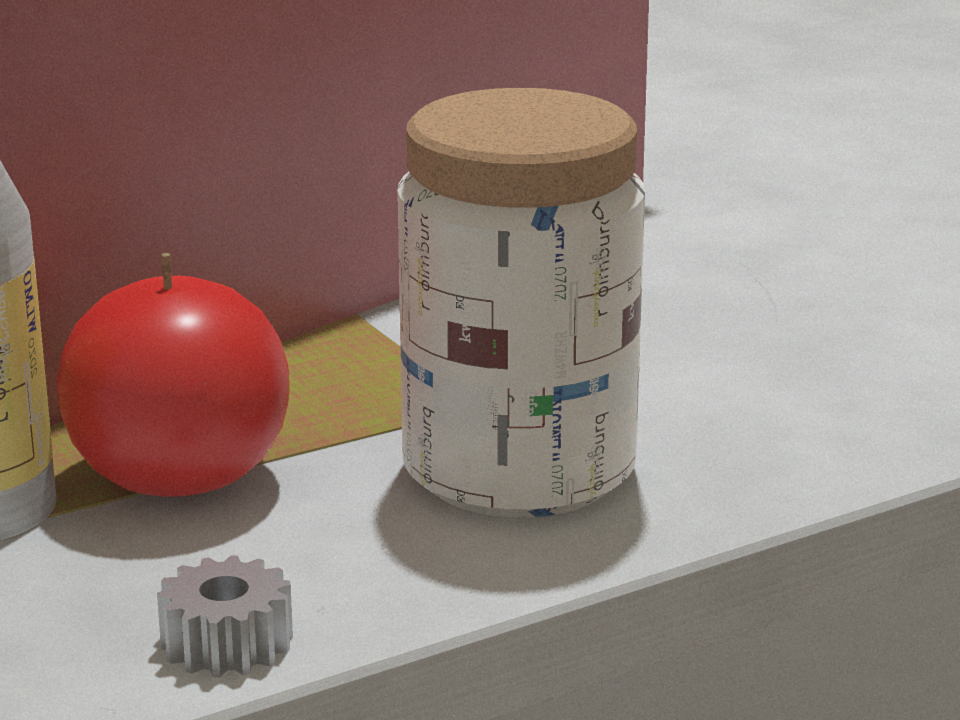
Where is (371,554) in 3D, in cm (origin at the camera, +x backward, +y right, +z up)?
(-58.8, -3.0, -5.4)

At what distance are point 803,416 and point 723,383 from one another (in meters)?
0.034

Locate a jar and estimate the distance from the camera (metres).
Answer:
(520, 299), 0.573 metres

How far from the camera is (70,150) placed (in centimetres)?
63.5

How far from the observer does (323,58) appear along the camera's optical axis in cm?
69.6

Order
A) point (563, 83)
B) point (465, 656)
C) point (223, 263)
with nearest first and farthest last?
point (465, 656), point (223, 263), point (563, 83)

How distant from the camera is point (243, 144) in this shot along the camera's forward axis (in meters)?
0.682

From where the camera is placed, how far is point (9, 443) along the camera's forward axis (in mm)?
586

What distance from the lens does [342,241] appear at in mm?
727

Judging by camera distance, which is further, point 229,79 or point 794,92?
point 794,92

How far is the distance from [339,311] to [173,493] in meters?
0.148

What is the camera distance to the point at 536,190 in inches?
22.18

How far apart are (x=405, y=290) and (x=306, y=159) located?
0.122 m

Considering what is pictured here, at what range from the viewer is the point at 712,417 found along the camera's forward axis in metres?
0.668

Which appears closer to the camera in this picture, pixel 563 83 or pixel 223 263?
pixel 223 263

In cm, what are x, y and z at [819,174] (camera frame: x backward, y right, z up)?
(-87.8, 14.1, 7.7)

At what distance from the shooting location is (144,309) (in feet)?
1.943

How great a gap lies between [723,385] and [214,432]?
0.184 metres
